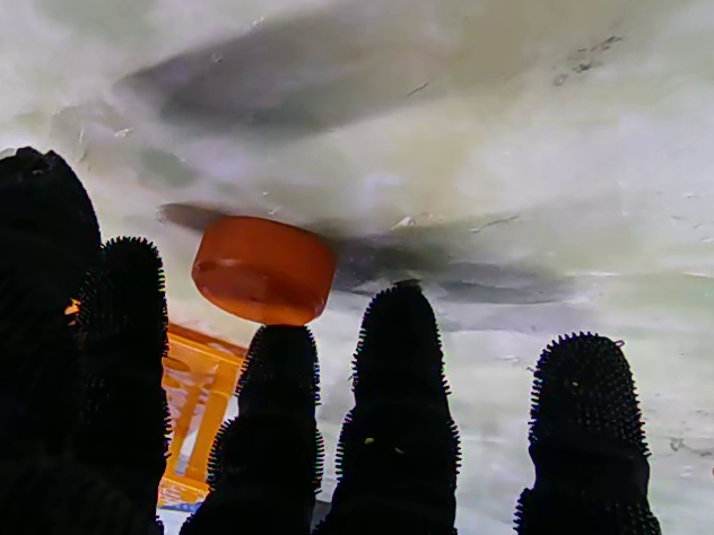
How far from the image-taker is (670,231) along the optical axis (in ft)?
0.398

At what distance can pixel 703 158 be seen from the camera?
0.342 feet

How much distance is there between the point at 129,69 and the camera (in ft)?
0.343

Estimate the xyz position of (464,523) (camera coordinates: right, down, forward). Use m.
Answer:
(0.078, 0.193, 0.483)

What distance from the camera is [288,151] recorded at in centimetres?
11.8

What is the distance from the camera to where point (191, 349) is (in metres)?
0.227

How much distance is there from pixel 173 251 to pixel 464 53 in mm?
101

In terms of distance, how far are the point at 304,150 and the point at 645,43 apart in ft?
0.178

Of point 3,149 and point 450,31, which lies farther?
point 3,149

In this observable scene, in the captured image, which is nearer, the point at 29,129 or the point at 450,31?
the point at 450,31

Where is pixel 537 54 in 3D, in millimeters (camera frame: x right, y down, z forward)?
(23, -28, 91)

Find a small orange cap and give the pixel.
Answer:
[264,270]

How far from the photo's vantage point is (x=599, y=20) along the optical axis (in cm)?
8.5

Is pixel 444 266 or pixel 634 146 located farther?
pixel 444 266

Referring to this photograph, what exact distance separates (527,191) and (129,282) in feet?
0.259

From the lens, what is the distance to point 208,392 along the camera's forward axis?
24.8 centimetres

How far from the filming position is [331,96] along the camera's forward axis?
103mm

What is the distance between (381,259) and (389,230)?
13mm
